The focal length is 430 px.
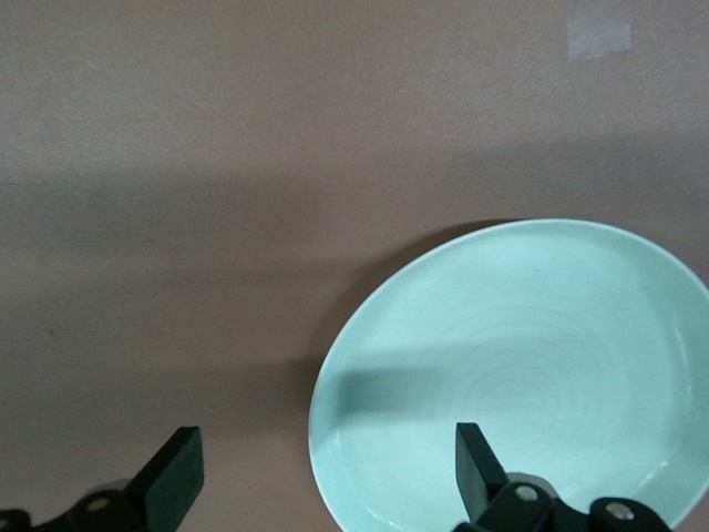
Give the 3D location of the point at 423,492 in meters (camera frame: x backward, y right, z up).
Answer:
(-0.209, 0.032, -0.109)

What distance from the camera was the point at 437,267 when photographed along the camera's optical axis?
17.7cm

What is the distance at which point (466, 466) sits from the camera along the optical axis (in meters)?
0.131

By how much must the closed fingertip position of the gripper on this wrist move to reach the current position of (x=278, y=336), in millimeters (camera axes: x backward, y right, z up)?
(-20, -24, 34)

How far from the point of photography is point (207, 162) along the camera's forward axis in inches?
6.43

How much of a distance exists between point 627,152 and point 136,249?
7.84 inches

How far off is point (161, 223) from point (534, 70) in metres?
0.154

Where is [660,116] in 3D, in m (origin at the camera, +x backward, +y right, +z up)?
(-0.165, 0.117, 0.060)

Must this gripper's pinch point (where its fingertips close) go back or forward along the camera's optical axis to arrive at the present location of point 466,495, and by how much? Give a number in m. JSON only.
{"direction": "back", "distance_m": 0.032}

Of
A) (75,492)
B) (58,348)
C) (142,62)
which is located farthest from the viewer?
(75,492)

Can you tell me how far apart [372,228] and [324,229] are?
0.020 m

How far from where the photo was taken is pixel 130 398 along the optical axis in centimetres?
19.0

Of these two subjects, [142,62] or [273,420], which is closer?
[142,62]

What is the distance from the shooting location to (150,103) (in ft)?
0.514

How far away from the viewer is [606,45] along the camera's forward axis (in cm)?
15.7

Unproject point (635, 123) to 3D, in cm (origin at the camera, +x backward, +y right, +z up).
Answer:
(-16.5, 10.8, 5.7)

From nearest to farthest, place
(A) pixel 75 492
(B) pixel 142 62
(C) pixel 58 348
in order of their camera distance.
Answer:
(B) pixel 142 62
(C) pixel 58 348
(A) pixel 75 492

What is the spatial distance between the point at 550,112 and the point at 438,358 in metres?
0.109

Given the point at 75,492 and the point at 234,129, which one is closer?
the point at 234,129

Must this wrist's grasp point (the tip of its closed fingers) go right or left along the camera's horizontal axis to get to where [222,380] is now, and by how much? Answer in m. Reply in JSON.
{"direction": "left", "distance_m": 0.050}

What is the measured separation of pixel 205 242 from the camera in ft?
0.563

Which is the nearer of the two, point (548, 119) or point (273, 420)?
point (548, 119)

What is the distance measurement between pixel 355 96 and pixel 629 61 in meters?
0.103

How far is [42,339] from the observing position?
181mm

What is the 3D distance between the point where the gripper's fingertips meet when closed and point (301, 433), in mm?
40

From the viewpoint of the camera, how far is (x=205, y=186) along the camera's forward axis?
0.166 meters

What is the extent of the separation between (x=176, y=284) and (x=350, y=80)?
10.6 centimetres
